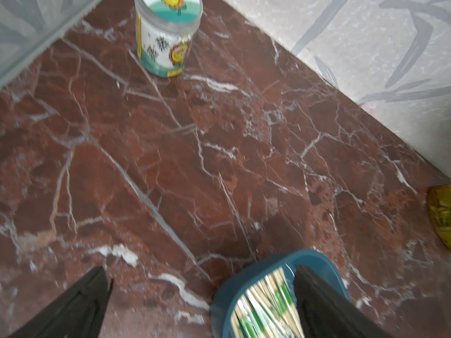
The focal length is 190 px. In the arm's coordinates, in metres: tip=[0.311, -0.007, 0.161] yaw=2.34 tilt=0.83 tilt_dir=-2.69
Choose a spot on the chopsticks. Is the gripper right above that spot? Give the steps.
Chopsticks: at (263, 304)
Spot straight below the gripper: (159, 250)
Gap right in the image ≈ 0.135 m
Gap up in the image ≈ -0.064 m
Image right, in the arm's axes = (cos(yaw), sin(yaw)) = (cos(2.34), sin(2.34)) = (-0.696, 0.718)
Image up, in the arm's axes = (-sin(yaw), cos(yaw)) = (-0.718, -0.696)
Move = gap right · image right + gap up · image up = 0.135 · (-0.696, 0.718) + (-0.064) · (-0.718, -0.696) = (-0.048, 0.141) m
Target = tip + move = (0.311, -0.007) + (-0.048, 0.141) = (0.263, 0.134) m
Length of the move = √((-0.048)² + 0.141²) = 0.149 m
Lined up (within 0.02 m)? 0.149 ≥ 0.02, so no
